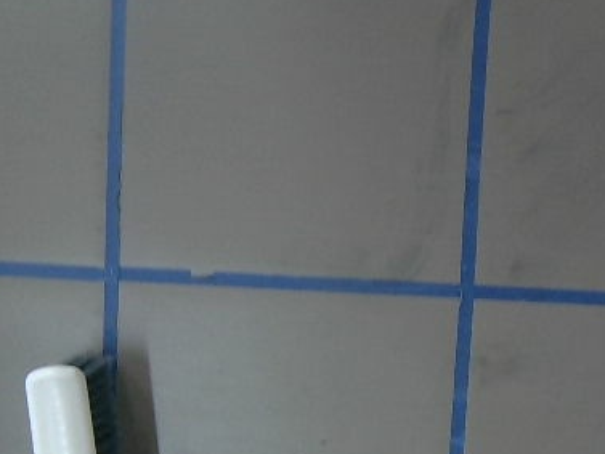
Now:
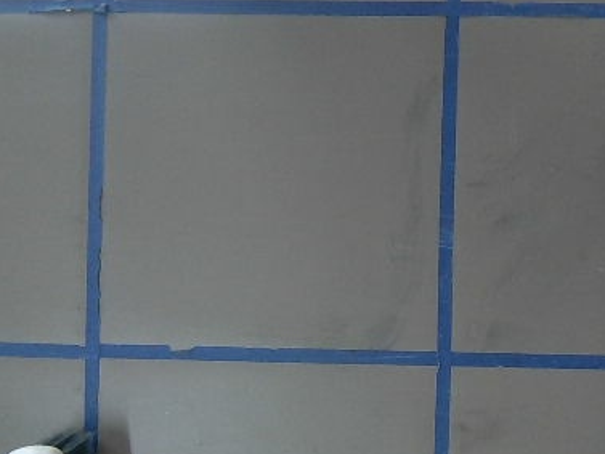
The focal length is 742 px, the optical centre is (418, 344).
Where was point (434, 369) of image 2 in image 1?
[456, 302]
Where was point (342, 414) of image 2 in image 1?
[363, 345]
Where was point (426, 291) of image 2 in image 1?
[451, 222]
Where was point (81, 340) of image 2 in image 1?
[100, 262]
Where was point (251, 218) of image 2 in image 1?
[274, 142]
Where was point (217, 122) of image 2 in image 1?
[241, 41]
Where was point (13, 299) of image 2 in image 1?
[30, 219]
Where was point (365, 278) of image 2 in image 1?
[389, 207]
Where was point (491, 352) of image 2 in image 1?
[515, 286]
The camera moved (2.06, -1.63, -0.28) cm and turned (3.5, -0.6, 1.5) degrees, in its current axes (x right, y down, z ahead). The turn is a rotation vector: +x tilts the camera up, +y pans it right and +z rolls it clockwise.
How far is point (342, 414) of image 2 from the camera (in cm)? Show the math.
Same point in image 1: (363, 345)
Lens distortion: small
Corrected for the turn = (363, 345) rotated by (-3.5, 0.6, -1.5) degrees = (371, 392)
Disparity in x = 371 - 342 = 29 px
Pixels from centre = 371 - 418 = -47 px
Depth = (focal length × move right - pixels from centre × move ahead) / disparity = (742 × 2.06 - (-47) × (-0.28)) / 29 = (1528.52 - 13.16) / 29 = 1515.36 / 29 = 52.3 cm
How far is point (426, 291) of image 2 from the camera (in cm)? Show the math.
Same point in image 1: (451, 222)
Lens distortion: small
Corrected for the turn = (451, 222) rotated by (-3.5, 0.6, -1.5) degrees = (456, 267)
Disparity in x = 456 - 426 = 30 px
Pixels from centre = 456 - 418 = 38 px
Depth = (focal length × move right - pixels from centre × move ahead) / disparity = (742 × 2.06 - 38 × (-0.28)) / 30 = (1528.52 - (-10.64)) / 30 = 1539.16 / 30 = 51.3 cm
